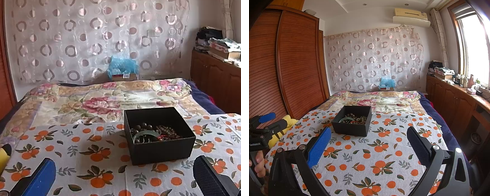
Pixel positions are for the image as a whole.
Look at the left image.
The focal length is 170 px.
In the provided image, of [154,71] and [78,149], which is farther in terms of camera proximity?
[154,71]

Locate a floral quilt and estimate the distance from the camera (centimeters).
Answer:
(108, 99), 128.0 centimeters

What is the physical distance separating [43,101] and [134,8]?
153.7 cm

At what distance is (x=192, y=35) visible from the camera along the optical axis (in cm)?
210.5

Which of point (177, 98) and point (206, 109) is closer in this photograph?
point (206, 109)

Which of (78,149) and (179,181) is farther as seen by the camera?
(78,149)

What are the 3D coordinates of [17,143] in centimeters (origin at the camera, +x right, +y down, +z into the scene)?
(-26.0, 11.0, 36.6)

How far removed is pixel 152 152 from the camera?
0.306m

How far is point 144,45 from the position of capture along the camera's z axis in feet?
6.933

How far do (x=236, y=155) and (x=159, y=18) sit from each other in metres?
2.020

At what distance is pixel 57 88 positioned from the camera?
4.603 feet

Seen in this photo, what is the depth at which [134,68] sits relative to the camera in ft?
6.932

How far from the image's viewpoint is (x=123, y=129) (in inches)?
16.94

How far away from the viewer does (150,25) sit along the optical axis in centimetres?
200.7

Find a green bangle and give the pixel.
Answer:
[145, 133]

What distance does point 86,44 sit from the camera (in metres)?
2.011

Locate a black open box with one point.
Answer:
[160, 137]

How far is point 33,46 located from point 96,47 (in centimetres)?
81.6

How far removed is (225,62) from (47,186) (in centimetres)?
193.1

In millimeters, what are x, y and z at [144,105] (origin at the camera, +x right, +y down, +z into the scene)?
(163, 53, 1176)
